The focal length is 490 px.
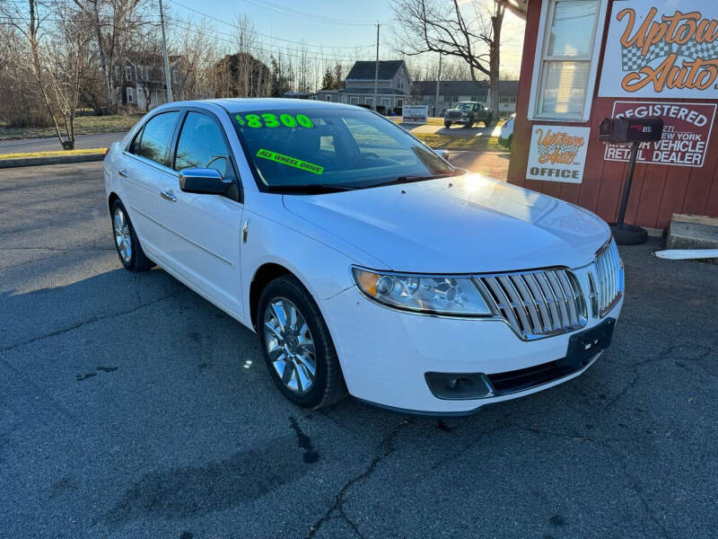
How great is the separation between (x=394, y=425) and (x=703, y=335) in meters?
2.63

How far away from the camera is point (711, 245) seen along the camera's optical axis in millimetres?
5453

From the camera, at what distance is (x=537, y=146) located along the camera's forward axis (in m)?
6.94

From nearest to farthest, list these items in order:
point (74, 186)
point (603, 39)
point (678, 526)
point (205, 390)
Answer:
point (678, 526)
point (205, 390)
point (603, 39)
point (74, 186)

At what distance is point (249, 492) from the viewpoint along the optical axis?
2.24 m

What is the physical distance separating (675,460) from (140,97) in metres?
51.8

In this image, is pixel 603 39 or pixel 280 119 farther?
pixel 603 39

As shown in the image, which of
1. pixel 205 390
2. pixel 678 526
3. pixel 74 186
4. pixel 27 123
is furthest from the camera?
pixel 27 123

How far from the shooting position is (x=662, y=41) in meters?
5.90

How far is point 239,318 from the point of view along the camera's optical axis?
3.20m

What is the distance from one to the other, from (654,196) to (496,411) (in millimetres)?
4994

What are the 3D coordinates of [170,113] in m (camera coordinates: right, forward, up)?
(-1.58, 4.13, 1.31)

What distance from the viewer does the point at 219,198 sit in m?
3.12

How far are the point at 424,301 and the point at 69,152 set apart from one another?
15121mm

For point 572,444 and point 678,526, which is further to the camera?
point 572,444

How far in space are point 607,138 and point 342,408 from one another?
16.4 ft

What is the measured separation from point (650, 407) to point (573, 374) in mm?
780

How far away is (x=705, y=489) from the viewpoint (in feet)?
7.38

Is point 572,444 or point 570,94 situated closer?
point 572,444

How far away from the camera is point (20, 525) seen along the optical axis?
206 centimetres

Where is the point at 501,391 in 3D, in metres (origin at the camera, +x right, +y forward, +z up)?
(0.65, 2.24, -0.55)

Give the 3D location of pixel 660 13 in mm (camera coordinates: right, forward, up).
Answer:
(3588, 5855, 3042)

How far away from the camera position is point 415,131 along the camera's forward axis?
29.0m
